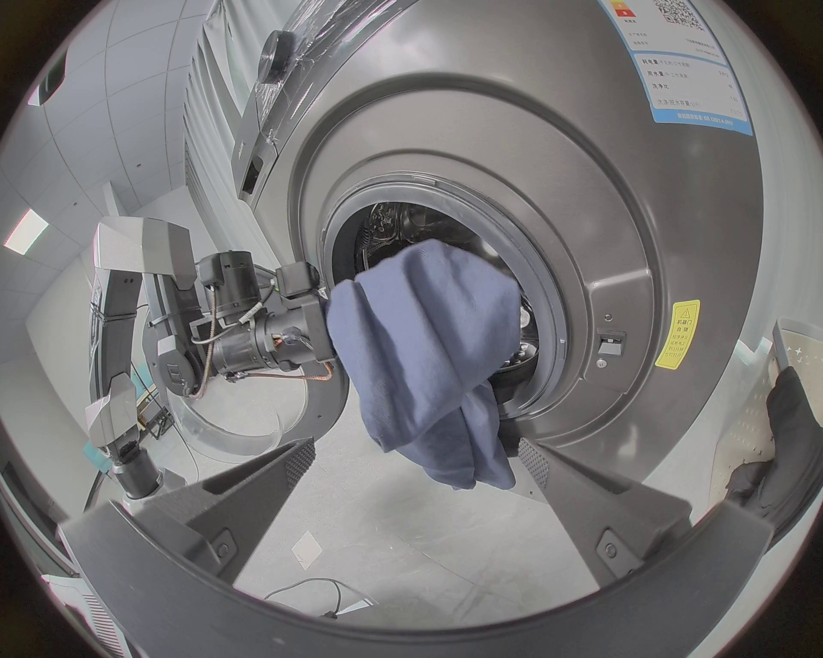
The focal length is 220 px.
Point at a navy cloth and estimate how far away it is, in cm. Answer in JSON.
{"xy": [421, 330], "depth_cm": 15.1}
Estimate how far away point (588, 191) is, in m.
0.089
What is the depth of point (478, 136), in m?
0.105
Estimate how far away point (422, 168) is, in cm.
14.2
